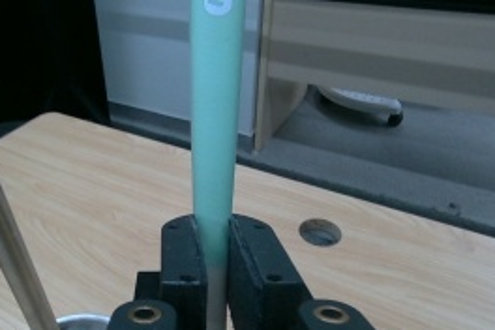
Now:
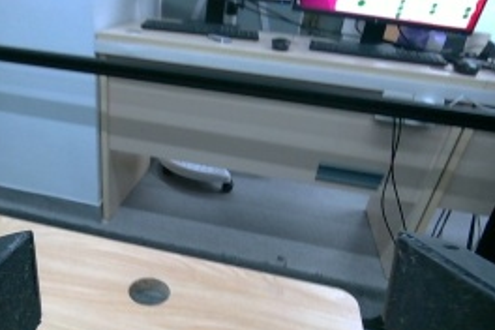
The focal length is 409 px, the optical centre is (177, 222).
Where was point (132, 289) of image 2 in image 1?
[301, 228]
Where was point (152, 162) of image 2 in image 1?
[309, 90]
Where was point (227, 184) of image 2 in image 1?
[396, 117]
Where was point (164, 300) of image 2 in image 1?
[334, 243]
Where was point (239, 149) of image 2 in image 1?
[420, 75]
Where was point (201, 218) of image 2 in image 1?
[360, 154]
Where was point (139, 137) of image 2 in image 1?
[301, 63]
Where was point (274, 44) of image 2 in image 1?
out of view
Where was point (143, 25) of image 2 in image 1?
out of view
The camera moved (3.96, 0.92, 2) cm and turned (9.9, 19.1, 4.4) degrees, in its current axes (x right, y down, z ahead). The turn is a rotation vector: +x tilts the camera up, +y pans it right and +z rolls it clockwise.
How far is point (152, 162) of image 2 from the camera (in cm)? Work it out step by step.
In image 1: (309, 90)
Lens distortion: small
With the camera's turn undone = (309, 90) rotated by (-9.9, -19.1, -4.4) degrees = (159, 165)
Disparity in x = 159 − 152 = 7 px, too small to triangulate
Depth by eye ≈ 225.1 cm
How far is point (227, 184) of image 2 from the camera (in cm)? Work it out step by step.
In image 1: (396, 117)
Lens distortion: small
With the camera's turn undone = (396, 117) rotated by (-9.9, -19.1, -4.4) degrees = (234, 188)
Disparity in x = 234 − 227 = 7 px, too small to triangulate
Depth by eye ≈ 201.4 cm
